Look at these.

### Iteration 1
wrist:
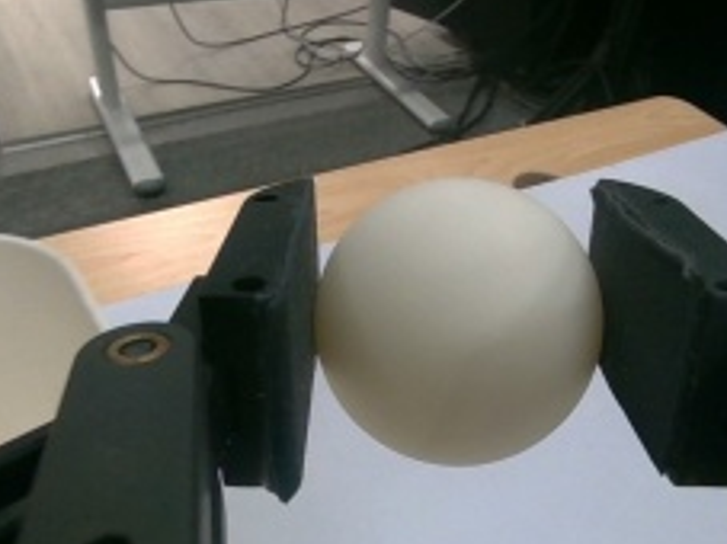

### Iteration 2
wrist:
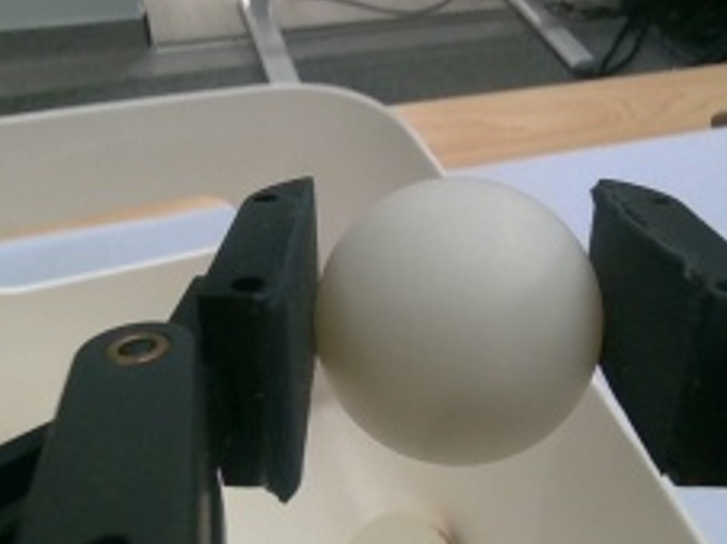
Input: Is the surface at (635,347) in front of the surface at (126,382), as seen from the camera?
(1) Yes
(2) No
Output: (2)
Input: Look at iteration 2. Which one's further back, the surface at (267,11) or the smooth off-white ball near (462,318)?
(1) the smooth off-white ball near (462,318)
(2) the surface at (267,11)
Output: (2)
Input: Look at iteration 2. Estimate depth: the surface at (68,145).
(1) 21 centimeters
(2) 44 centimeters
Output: (1)
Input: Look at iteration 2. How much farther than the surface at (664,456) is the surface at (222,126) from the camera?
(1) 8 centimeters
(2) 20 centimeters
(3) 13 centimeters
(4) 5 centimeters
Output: (3)
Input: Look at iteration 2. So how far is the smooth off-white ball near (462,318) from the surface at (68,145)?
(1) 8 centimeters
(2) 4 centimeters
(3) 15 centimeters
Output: (3)
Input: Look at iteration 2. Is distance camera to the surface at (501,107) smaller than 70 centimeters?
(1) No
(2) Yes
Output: (2)
